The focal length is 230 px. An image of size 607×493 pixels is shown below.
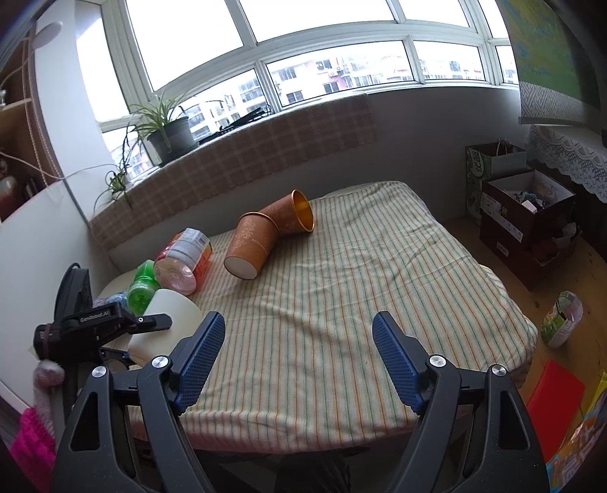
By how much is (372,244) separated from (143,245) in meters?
0.664

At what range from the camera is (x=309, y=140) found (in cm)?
49.8

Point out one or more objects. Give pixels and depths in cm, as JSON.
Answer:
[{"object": "potted plant", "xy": [170, 129], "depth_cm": 53.1}]

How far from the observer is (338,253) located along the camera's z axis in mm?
312

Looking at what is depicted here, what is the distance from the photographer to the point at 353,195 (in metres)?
0.424

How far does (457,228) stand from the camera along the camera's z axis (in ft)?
2.015

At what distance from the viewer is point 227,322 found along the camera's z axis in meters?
0.280

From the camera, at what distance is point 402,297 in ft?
0.734

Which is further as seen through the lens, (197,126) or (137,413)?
(197,126)

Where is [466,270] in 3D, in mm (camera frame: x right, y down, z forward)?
(190, 20, 215)

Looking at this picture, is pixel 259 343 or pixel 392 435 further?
pixel 259 343

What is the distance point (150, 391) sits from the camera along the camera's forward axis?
0.173 feet

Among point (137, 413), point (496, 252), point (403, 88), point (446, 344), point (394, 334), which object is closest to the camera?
point (394, 334)

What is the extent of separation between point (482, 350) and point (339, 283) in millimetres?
176

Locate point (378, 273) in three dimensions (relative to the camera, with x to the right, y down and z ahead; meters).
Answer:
(0.093, 0.025, 0.262)

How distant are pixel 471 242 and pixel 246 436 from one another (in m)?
0.706

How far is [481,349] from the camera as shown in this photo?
14.4 centimetres

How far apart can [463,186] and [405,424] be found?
717 millimetres
